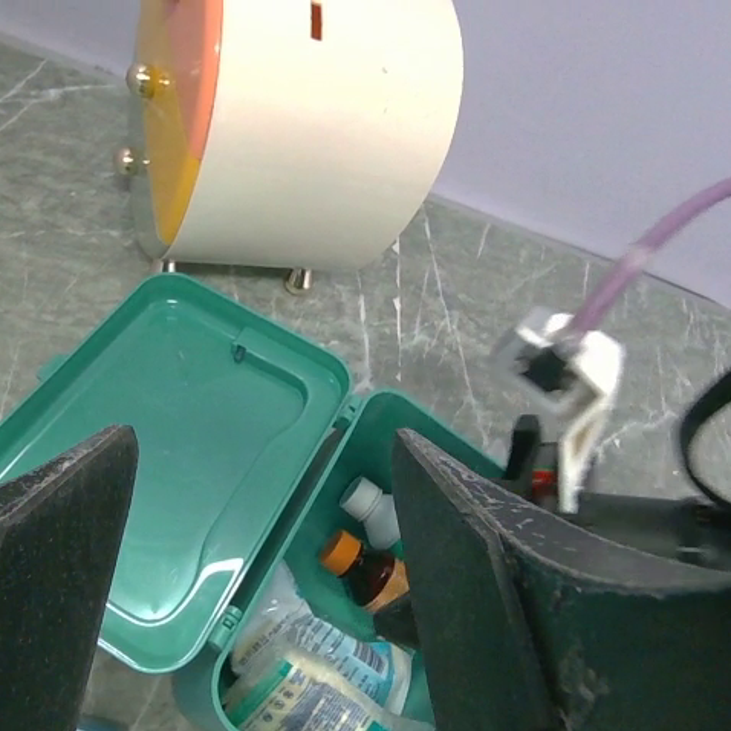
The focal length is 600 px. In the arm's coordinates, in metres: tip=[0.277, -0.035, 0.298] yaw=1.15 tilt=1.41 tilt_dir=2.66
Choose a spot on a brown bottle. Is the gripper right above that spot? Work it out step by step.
Brown bottle: pixel (373, 574)
Going straight down, the gripper lands at: (153, 587)
Offset right in the image ≈ 0.157 m
Offset up in the image ≈ 0.029 m
Image right, in the arm's axes = (cos(yaw), sin(yaw)) = (cos(1.15), sin(1.15)) = (0.408, 0.913)
Image up, in the arm's axes = (-sin(yaw), cos(yaw)) = (-0.913, 0.408)
Move = offset right × image right + offset up × image up = 0.157 × (0.408, 0.913) + 0.029 × (-0.913, 0.408) = (0.038, 0.155) m
Goal = tip + move = (0.277, -0.035) + (0.038, 0.155) = (0.315, 0.120) m
Distance to move = √(0.038² + 0.155²) = 0.160 m
Lined up (within 0.02 m)? 0.160 ≥ 0.02, so no
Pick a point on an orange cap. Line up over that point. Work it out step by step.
Orange cap: pixel (343, 549)
Going straight down, the gripper lands at: (153, 587)
Offset right in the image ≈ 0.136 m
Offset up in the image ≈ 0.044 m
Image right, in the arm's axes = (cos(yaw), sin(yaw)) = (cos(1.15), sin(1.15)) = (0.408, 0.913)
Image up, in the arm's axes = (-sin(yaw), cos(yaw)) = (-0.913, 0.408)
Move = offset right × image right + offset up × image up = 0.136 × (0.408, 0.913) + 0.044 × (-0.913, 0.408) = (0.015, 0.142) m
Goal = tip + move = (0.277, -0.035) + (0.015, 0.142) = (0.292, 0.107) m
Distance to move = √(0.015² + 0.142²) = 0.143 m
Lined up before moving (within 0.02 m)? 0.143 ≥ 0.02, so no
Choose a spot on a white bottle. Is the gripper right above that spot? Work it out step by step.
White bottle: pixel (364, 500)
Going straight down, the gripper lands at: (153, 587)
Offset right in the image ≈ 0.154 m
Offset up in the image ≈ 0.082 m
Image right, in the arm's axes = (cos(yaw), sin(yaw)) = (cos(1.15), sin(1.15)) = (0.408, 0.913)
Image up, in the arm's axes = (-sin(yaw), cos(yaw)) = (-0.913, 0.408)
Move = offset right × image right + offset up × image up = 0.154 × (0.408, 0.913) + 0.082 × (-0.913, 0.408) = (-0.012, 0.174) m
Goal = tip + move = (0.277, -0.035) + (-0.012, 0.174) = (0.265, 0.139) m
Distance to move = √((-0.012)² + 0.174²) = 0.174 m
Lined up (within 0.02 m)? 0.174 ≥ 0.02, so no
